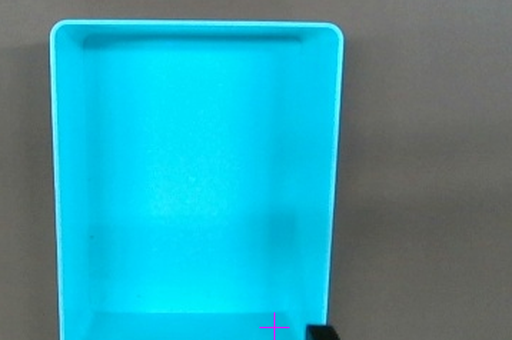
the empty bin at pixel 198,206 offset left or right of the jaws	Right: 1 inch.
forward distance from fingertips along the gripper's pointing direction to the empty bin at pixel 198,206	16 inches.
